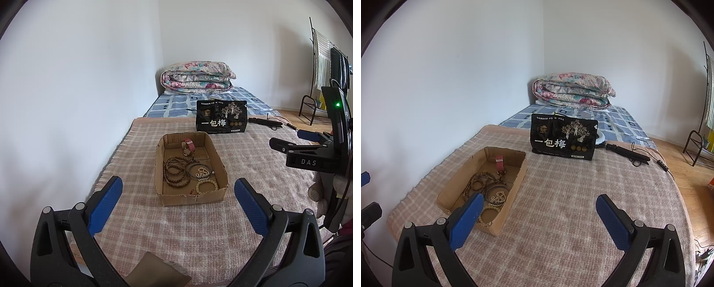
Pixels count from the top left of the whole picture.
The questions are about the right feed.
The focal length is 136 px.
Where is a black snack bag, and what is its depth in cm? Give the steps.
Pixel: (564, 139)
Edge pixels: (529, 131), (595, 140)
Apparent size = √((595 - 529)² + (140 - 131)²) = 67 px
Physical size ≈ 23.5 cm
Depth = focal length × physical size / apparent size = 136 × 23.5 / 67 = 47.7 cm
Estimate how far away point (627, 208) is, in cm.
28.9
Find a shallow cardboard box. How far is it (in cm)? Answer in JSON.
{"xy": [521, 174], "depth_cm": 36.6}
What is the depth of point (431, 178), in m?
0.385
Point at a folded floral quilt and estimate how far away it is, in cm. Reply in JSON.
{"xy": [573, 93], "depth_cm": 108.9}
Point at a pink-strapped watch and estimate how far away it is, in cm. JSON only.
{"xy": [500, 164], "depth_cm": 37.7}
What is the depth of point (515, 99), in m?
1.005
